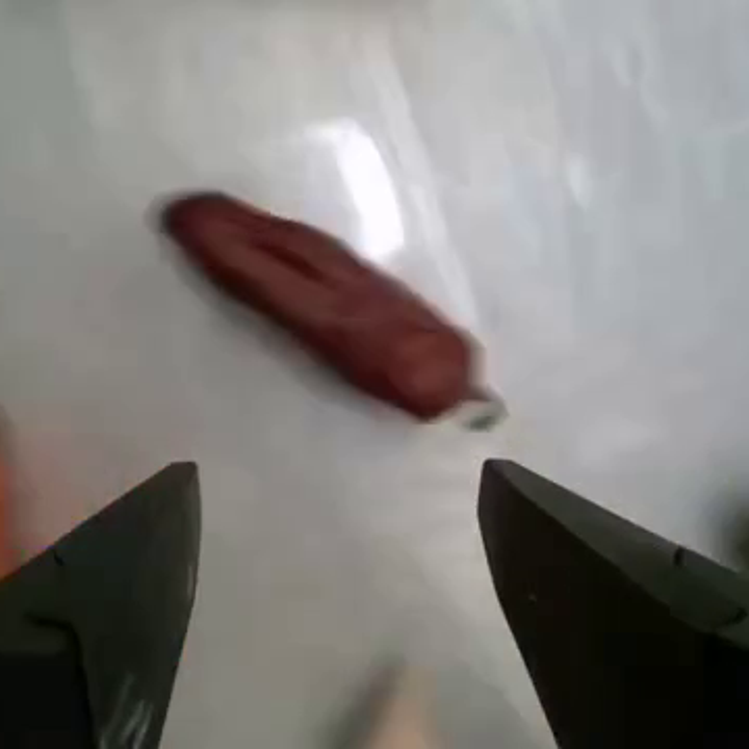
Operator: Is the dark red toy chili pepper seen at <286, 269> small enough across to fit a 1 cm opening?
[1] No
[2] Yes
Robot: [1]
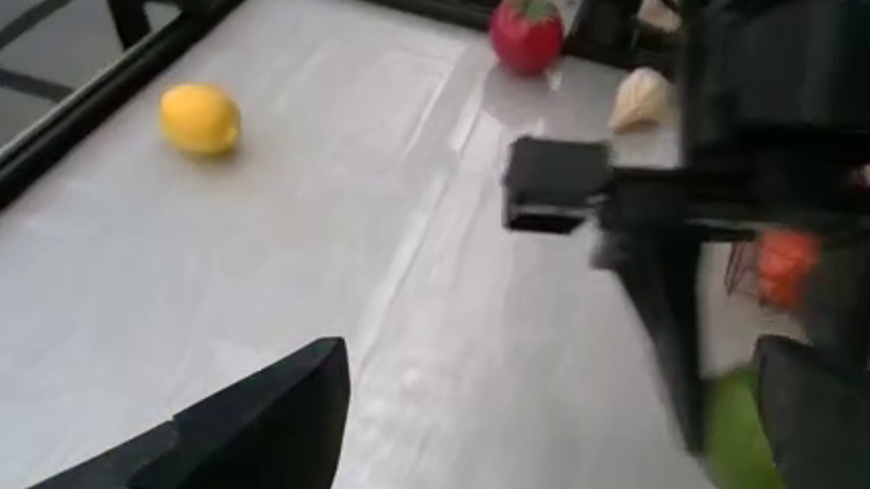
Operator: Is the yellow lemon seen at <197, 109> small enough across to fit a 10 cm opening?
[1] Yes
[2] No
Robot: [1]
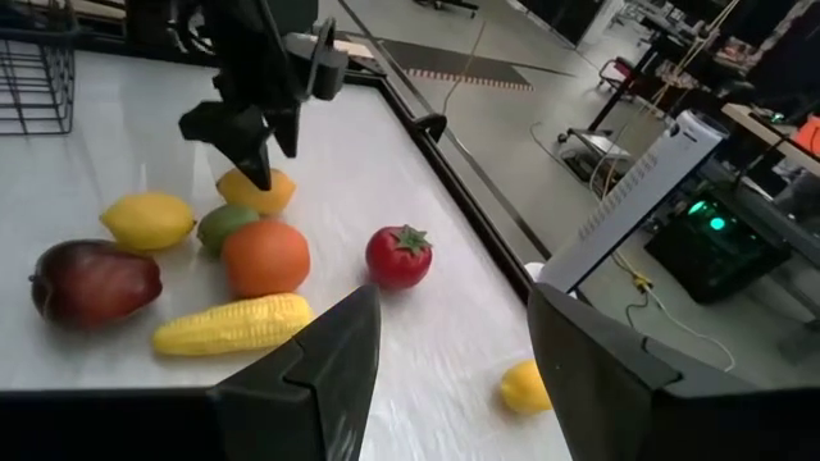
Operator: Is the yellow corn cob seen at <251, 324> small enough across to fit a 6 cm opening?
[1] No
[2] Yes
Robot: [2]
